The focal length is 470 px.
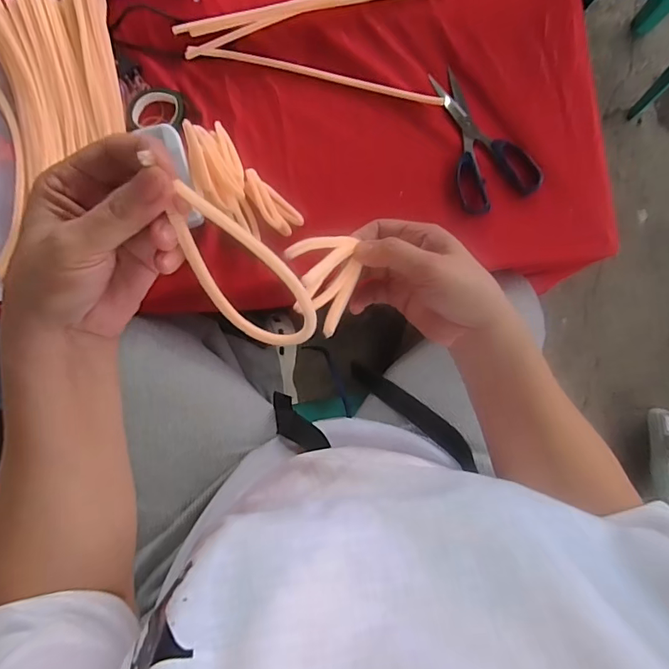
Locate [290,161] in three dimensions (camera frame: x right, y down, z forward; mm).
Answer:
(-50, -199, 539)

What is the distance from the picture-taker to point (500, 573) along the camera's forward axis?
0.22 metres

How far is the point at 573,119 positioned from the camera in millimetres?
555

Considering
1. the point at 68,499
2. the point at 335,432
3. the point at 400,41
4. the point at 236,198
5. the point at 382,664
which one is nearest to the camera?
the point at 382,664

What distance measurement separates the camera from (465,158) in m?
0.54

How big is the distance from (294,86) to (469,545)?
51.6cm

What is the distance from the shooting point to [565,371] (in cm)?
106.9

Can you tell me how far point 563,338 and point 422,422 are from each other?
76.1cm

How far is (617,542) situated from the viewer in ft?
0.80

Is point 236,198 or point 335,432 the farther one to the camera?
point 236,198

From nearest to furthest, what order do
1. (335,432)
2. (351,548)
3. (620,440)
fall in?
(351,548), (335,432), (620,440)

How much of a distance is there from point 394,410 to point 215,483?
7.88 inches

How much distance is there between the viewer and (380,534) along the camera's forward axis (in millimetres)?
245

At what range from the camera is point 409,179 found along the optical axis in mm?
542

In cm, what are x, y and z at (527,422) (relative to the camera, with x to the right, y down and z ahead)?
(14.3, 6.6, 34.6)

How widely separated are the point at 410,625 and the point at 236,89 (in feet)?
1.80

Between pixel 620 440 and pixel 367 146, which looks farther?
pixel 620 440

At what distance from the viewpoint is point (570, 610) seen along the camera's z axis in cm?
19.9

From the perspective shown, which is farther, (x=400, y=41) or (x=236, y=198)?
(x=400, y=41)

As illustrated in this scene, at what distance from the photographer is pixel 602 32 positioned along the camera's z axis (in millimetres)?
1193

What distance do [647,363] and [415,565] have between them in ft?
3.74

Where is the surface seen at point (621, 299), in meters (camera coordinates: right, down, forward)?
(0.678, -0.082, 1.102)

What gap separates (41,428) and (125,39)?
0.47 metres
